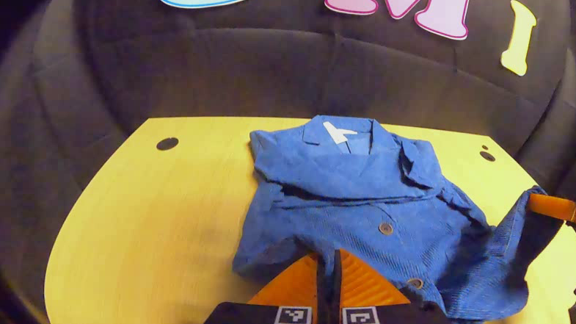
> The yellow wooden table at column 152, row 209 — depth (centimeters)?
32.5 centimeters
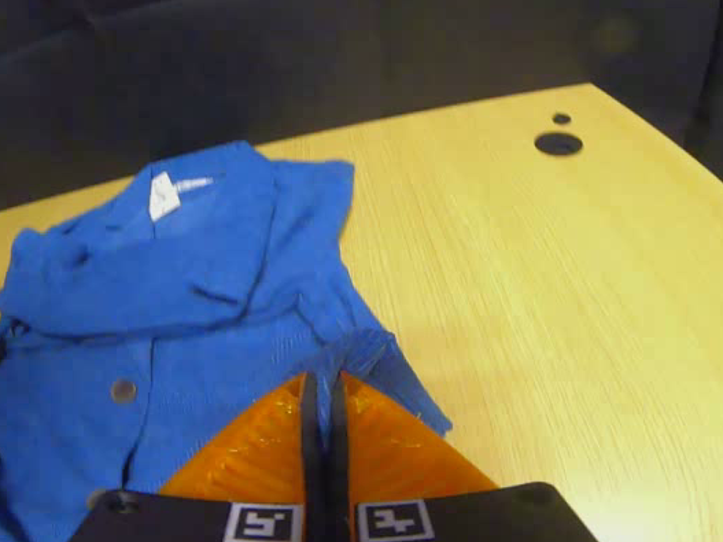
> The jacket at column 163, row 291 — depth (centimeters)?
32.3 centimeters
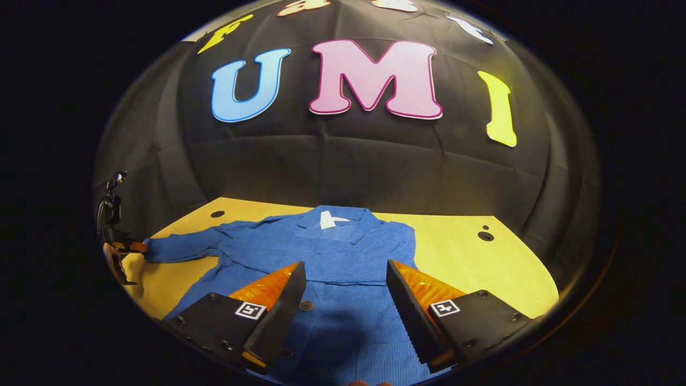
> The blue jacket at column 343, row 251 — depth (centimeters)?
33.0 centimeters
